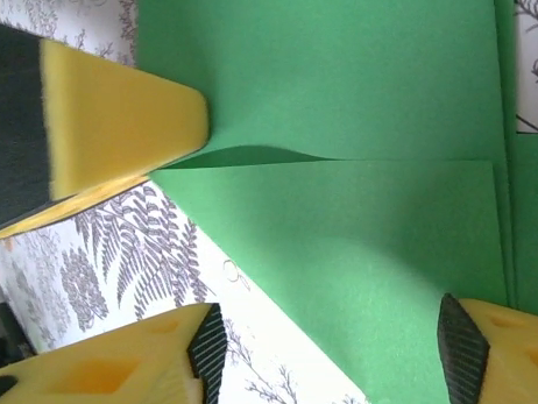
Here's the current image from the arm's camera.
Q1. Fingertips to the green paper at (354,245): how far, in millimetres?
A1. 22 mm

